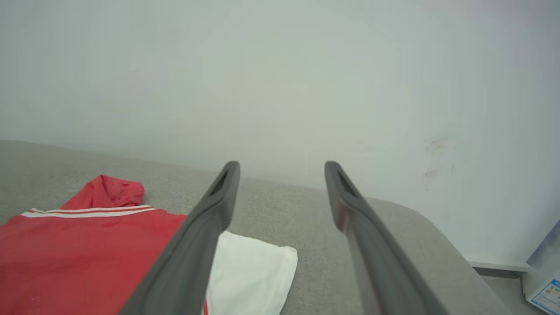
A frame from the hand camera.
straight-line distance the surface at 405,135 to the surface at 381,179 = 0.139 m
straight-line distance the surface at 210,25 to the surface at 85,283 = 0.533 m
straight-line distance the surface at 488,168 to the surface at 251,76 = 0.704 m
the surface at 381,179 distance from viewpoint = 0.615 m
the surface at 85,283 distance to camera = 0.172 m
